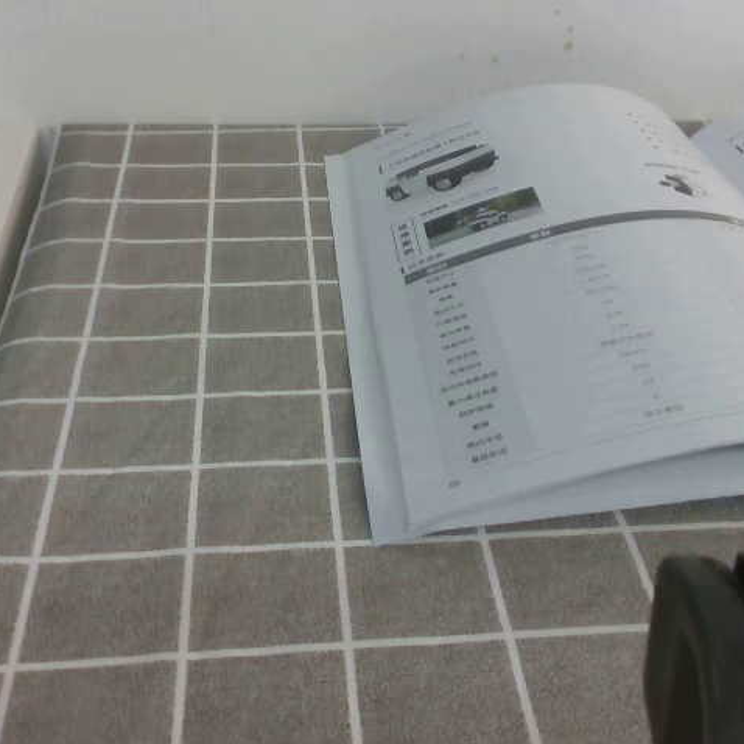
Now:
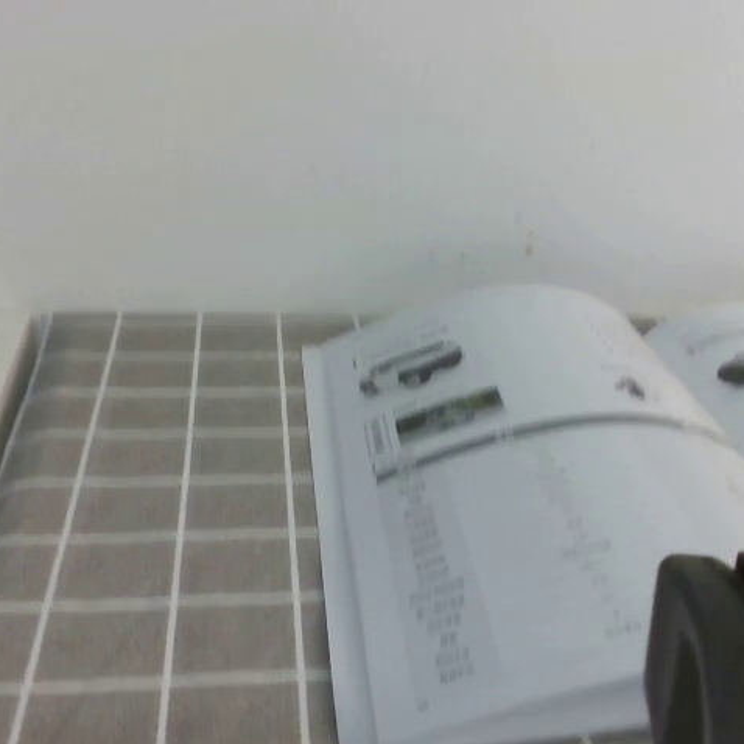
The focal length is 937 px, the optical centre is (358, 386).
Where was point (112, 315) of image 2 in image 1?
[124, 126]
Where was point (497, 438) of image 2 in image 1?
[533, 237]
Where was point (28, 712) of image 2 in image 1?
[58, 494]
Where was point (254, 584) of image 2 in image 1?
[281, 380]
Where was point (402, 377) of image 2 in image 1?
[431, 181]
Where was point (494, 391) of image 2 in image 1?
[530, 192]
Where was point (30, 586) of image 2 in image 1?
[53, 382]
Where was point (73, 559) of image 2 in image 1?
[96, 358]
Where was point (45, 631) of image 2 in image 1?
[71, 422]
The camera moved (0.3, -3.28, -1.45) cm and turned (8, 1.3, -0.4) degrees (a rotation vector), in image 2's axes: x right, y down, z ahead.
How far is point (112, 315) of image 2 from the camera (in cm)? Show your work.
Match in image 1: (124, 126)
Lens distortion: small
Corrected for the turn = (124, 126) rotated by (-8, -1.3, 0.4) degrees = (110, 260)
Parallax in y = 260 - 315 = -55 px
Pixels from centre = 260 - 386 = -126 px
Depth = (focal length · move down - pixels from centre · move ahead) / parallax = (937 · (-3.28) - (-126) · (-1.45)) / (-55) = (-3073.36 - 182.7) / (-55) = -3256.06 / (-55) = 59.2 cm
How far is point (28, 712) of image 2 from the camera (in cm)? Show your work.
Match in image 1: (58, 494)
Lens distortion: small
Corrected for the turn = (58, 494) rotated by (-8, -1.3, 0.4) degrees = (25, 629)
Parallax in y = 629 - 712 = -83 px
Pixels from centre = 629 - 386 = 243 px
Depth = (focal length · move down - pixels from centre · move ahead) / parallax = (937 · (-3.28) - 243 · (-1.45)) / (-83) = (-3073.36 - (-352.35)) / (-83) = -2721.01 / (-83) = 32.8 cm
